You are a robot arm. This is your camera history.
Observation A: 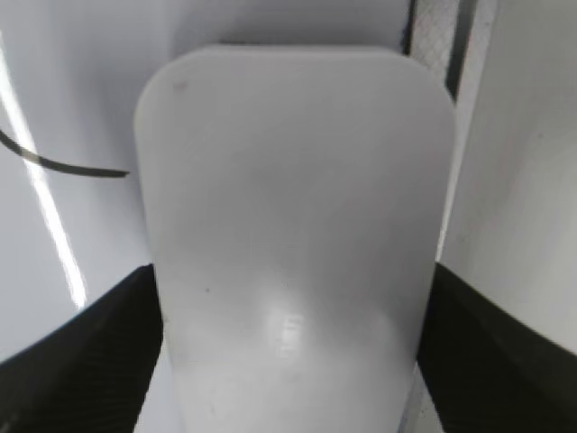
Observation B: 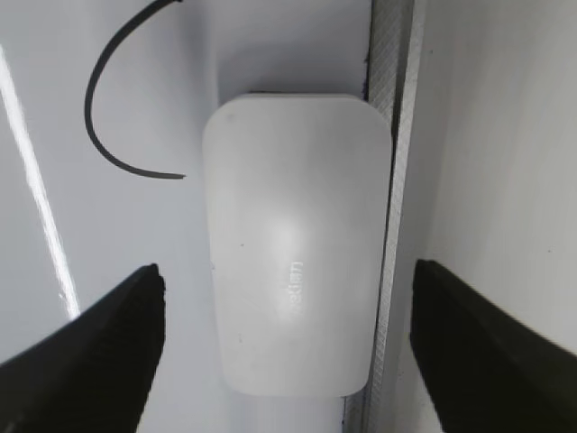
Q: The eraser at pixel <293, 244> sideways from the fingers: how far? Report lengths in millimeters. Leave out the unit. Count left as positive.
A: -3
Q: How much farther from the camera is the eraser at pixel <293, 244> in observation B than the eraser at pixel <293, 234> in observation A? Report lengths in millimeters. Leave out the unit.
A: 61
